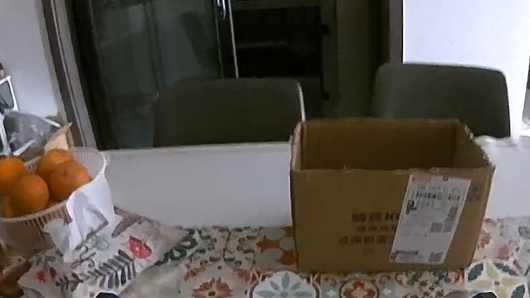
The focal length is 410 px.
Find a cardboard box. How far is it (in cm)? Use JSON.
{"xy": [385, 195], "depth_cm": 44.8}
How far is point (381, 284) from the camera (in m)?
0.493
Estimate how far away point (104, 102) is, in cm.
182.6
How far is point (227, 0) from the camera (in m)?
1.574
